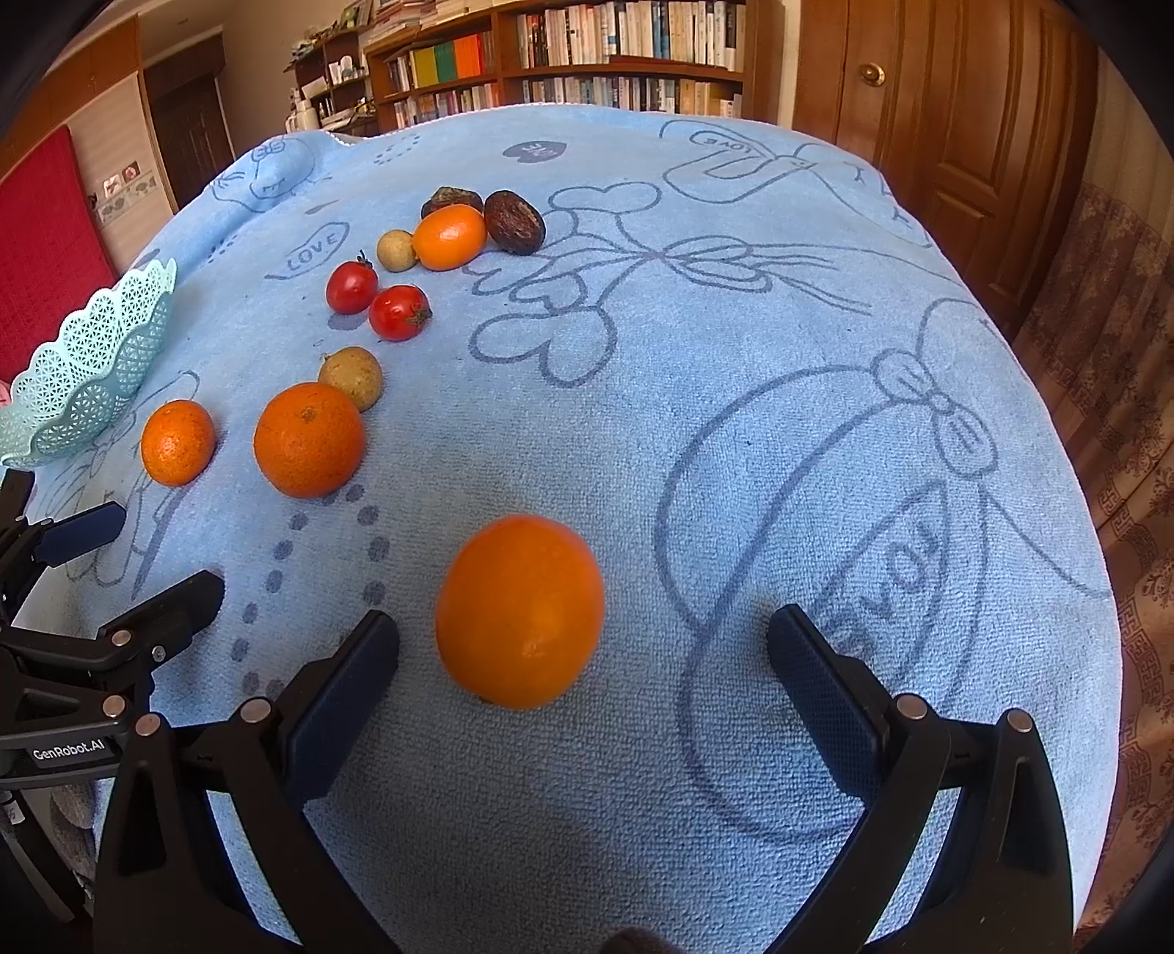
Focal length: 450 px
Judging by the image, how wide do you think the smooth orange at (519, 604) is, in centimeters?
3.5 centimeters
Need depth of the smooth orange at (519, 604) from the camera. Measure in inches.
3.3 inches
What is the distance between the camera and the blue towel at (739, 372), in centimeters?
16.2 centimeters
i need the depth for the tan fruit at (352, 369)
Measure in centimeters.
14.6 centimeters
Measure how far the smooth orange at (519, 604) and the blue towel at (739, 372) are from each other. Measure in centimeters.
12.4 centimeters
